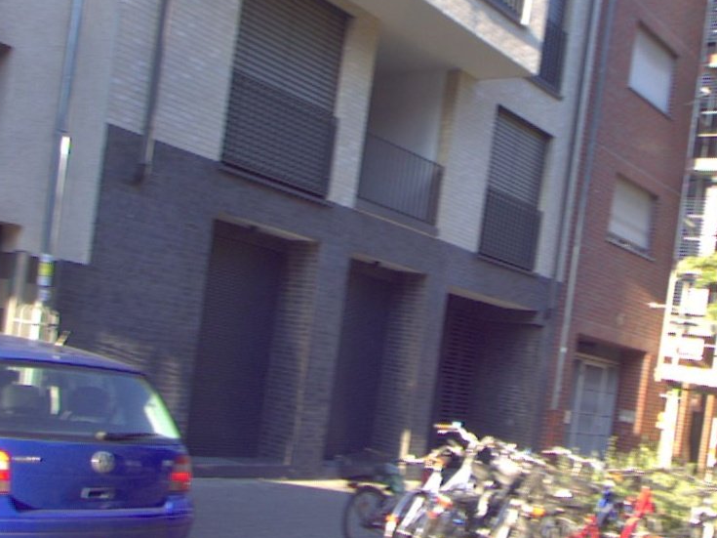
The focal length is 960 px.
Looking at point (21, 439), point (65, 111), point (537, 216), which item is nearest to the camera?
point (21, 439)

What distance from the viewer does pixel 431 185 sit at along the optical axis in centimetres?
1418

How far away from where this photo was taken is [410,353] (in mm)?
13808

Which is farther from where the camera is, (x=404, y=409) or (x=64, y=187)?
(x=404, y=409)

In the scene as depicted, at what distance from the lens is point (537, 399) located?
1624cm

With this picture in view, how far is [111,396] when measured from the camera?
18.1ft

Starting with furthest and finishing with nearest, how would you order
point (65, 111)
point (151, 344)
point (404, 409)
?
point (404, 409), point (151, 344), point (65, 111)

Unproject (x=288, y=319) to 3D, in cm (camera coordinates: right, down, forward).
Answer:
(-87, 64, 1236)

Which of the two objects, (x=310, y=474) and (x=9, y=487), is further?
(x=310, y=474)

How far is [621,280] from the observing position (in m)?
18.2

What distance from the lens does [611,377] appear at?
65.0ft

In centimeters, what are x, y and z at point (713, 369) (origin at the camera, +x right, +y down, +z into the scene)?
(841, 226, 2213)

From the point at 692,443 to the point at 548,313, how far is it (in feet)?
27.3

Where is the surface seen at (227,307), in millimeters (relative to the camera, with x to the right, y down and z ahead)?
(-1557, 465, 11819)

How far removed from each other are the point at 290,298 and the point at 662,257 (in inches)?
397

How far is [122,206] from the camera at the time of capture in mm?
9906

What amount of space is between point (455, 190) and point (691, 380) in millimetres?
7352

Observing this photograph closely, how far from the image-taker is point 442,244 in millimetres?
13966

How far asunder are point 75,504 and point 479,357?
12.6 m

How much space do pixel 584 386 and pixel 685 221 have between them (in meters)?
3.77

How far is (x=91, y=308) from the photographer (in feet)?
31.8

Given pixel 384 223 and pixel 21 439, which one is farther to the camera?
pixel 384 223

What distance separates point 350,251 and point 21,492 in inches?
310
